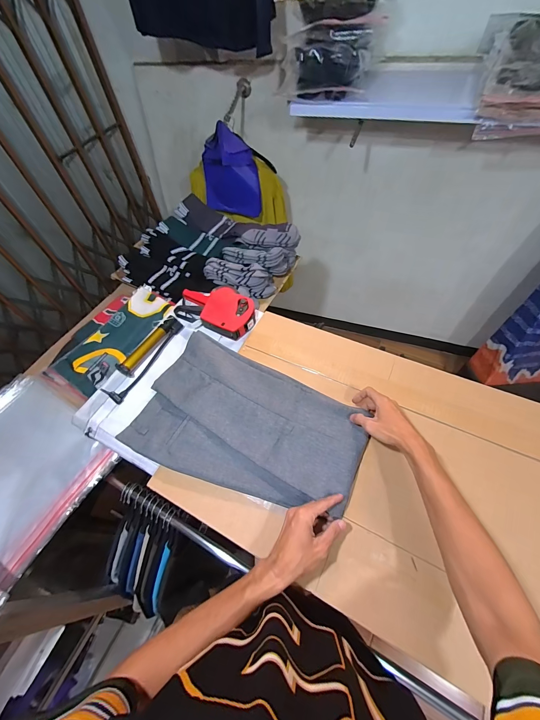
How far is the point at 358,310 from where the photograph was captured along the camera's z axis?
71.52 inches

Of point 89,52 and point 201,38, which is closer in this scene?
point 201,38

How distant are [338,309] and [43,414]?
1531mm

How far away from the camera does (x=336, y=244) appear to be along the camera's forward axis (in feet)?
5.272

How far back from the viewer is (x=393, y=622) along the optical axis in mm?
462

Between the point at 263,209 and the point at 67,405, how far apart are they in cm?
112.2

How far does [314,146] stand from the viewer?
135.3cm

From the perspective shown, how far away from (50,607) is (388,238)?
180.8 centimetres

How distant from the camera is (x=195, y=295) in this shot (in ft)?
2.807

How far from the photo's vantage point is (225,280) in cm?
99.4

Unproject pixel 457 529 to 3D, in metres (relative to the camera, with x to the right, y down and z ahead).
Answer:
(0.253, 0.229, 0.401)

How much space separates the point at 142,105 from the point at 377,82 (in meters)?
1.125

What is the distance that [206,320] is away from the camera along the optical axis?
0.772m

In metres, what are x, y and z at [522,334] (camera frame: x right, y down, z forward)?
(1.084, -0.109, 1.277)

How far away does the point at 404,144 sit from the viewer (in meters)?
1.251

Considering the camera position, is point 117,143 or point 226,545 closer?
point 226,545

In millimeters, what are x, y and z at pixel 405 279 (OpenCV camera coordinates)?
(752, -443, 1644)

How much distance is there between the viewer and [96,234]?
1705 mm

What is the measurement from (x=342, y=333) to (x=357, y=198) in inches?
30.28

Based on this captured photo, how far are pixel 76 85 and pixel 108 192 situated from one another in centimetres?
45.9

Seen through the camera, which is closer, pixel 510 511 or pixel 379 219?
pixel 510 511

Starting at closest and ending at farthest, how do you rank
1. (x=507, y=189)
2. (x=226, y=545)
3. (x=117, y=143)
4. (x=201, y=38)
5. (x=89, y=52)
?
1. (x=226, y=545)
2. (x=201, y=38)
3. (x=507, y=189)
4. (x=89, y=52)
5. (x=117, y=143)

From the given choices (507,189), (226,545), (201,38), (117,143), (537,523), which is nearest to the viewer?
(537,523)
